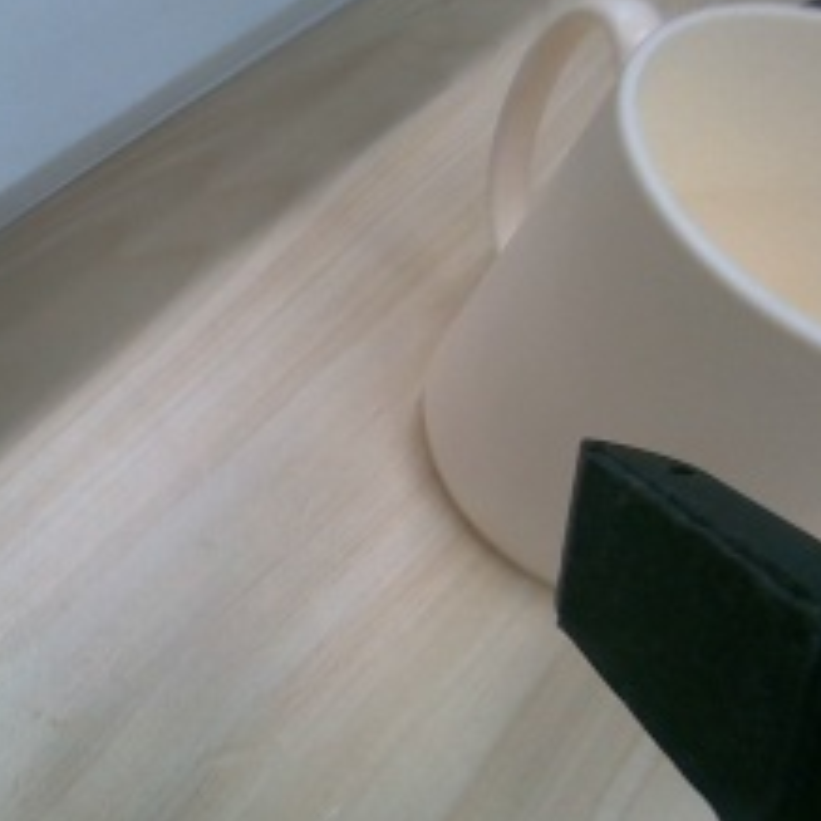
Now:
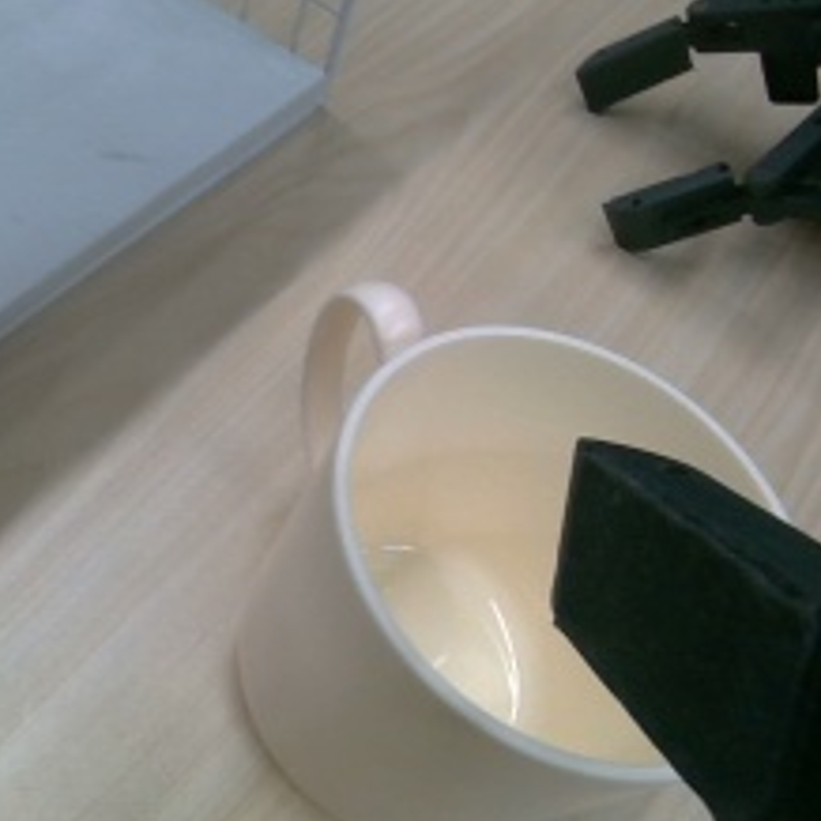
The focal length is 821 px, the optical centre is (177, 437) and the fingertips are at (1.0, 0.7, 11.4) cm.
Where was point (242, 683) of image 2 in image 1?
[431, 449]
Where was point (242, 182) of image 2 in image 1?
out of view
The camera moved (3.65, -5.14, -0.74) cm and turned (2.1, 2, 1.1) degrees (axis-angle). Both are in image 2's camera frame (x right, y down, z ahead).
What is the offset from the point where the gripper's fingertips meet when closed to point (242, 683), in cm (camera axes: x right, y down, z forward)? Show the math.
In image 1: (431, 449)
Lens distortion: small
Without the rotation = (431, 449) rotated by (-2.1, -2, -1.1) degrees = (401, 474)
Disparity in y = 474 - 683 = -209 px
Pixels from centre = 474 - 437 = 37 px
Depth = (focal length * move down - pixels from centre * move ahead) / disparity = (821 * (-5.14) - 37 * (-0.74)) / (-209) = (-4219.94 - (-27.38)) / (-209) = -4192.56 / (-209) = 20.1 cm
Right of the camera = (x - centre x) * depth / focal length = (242 - 177) * 20.1 / 821 = 1.6 cm
Down from the camera = (y - centre y) * depth / focal length = (683 - 437) * 20.1 / 821 = 6.0 cm
Offset = (right, down, depth) - fingertips = (1.6, 6.0, 20.1) - (1.0, 0.7, 11.4) = (0.6, 5.3, 8.7) cm
Between the fingers? no
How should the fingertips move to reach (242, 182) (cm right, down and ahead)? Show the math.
In image 1: out of view, so can't triangulate
Depth ~ 30.1 cm
Right of the camera = (x - centre x) * depth / focal length = (242 - 177) * 30.1 / 821 = 2.4 cm
Down from the camera = (y - centre y) * depth / focal length = (182 - 437) * 30.1 / 821 = -9.3 cm
Offset = (right, down, depth) - fingertips = (2.4, -9.3, 30.1) - (1.0, 0.7, 11.4) = (1.4, -10.0, 18.7) cm
Between the fingers? no
